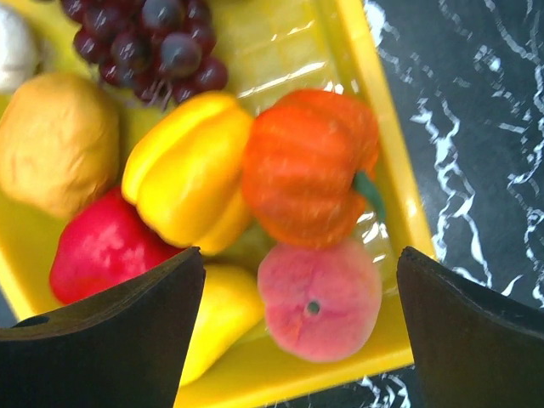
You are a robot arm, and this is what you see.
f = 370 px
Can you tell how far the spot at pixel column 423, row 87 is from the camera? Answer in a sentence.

The spot at pixel column 423, row 87 sits 24.0 cm from the camera.

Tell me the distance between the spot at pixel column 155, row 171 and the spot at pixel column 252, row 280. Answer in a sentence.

Going straight from the spot at pixel column 155, row 171 to the spot at pixel column 252, row 280 covers 9.6 cm.

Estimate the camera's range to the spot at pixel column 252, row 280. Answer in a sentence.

Along the camera's viewing axis, the spot at pixel column 252, row 280 is 24.5 cm out.

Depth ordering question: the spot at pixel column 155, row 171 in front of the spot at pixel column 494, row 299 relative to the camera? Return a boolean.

False

